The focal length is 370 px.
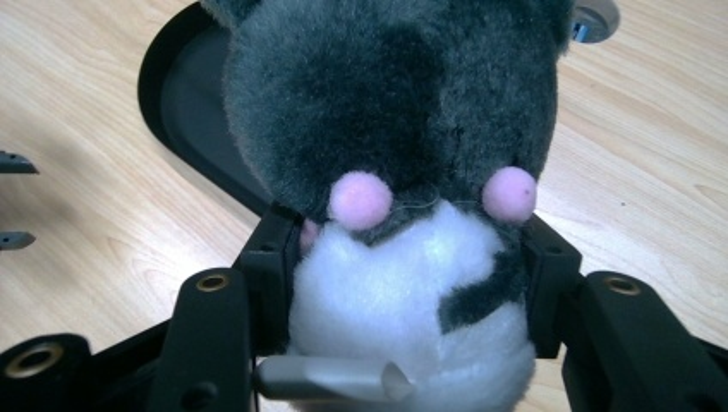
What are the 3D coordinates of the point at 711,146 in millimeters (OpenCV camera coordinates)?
(255, -43, 271)

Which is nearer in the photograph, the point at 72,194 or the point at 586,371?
the point at 586,371

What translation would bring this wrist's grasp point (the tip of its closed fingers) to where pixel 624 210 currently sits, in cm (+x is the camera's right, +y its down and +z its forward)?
(18.0, -0.3, 15.6)

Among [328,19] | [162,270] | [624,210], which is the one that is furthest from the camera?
[162,270]

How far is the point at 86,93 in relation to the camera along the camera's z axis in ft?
1.13

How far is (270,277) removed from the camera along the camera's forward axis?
0.254 ft

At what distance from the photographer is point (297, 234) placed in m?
0.09

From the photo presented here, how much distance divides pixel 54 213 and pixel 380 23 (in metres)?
0.37

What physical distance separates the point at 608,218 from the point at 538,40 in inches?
9.73

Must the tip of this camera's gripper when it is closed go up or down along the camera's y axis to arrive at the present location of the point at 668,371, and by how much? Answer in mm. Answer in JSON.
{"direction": "down", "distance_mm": 16}

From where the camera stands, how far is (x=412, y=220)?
2.99 inches

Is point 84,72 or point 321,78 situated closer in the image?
point 321,78

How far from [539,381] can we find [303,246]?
0.774 feet

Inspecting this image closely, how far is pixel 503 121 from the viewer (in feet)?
0.24

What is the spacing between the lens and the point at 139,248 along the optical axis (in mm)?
304

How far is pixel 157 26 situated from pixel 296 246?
36.9 cm

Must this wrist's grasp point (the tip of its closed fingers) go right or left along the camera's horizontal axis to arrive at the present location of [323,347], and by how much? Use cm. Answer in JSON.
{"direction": "left", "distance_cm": 1.7}

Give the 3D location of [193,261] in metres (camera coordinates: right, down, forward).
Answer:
(-0.135, 0.045, 0.296)

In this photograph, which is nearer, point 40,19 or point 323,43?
point 323,43

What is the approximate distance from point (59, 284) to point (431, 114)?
363 mm

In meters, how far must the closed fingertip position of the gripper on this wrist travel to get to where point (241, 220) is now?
0.21

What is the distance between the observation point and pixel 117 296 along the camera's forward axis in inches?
11.71

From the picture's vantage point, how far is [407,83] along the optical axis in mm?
69

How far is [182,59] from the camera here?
0.34 m

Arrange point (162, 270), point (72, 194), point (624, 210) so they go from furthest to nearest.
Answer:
point (72, 194) → point (162, 270) → point (624, 210)

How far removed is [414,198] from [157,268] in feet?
0.95

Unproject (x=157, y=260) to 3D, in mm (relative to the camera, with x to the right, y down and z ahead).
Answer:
(-167, 44, 300)
